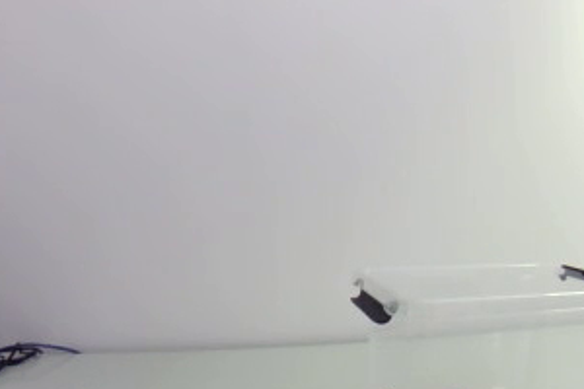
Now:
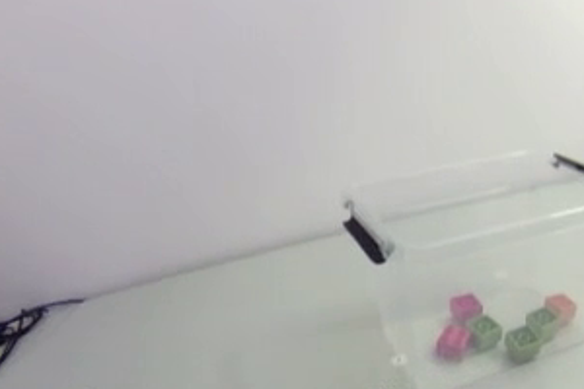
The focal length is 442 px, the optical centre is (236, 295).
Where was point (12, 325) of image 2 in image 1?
[4, 354]
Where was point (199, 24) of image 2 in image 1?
[253, 114]
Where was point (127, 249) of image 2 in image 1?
[135, 312]
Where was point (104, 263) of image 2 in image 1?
[109, 320]
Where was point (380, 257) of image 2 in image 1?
[384, 317]
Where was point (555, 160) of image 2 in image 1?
[563, 271]
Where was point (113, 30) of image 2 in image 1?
[175, 101]
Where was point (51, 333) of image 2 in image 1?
[42, 372]
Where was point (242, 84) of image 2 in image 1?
[279, 179]
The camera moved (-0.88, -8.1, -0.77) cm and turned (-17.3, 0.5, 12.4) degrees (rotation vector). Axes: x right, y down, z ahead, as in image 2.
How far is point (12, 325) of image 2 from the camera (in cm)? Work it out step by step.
Same point in image 1: (4, 354)
Lens distortion: too large to triangulate
Depth by eye ≈ 77.7 cm
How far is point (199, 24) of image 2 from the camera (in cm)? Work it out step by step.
Same point in image 1: (253, 114)
Lens distortion: too large to triangulate
Depth by eye ≈ 59.6 cm
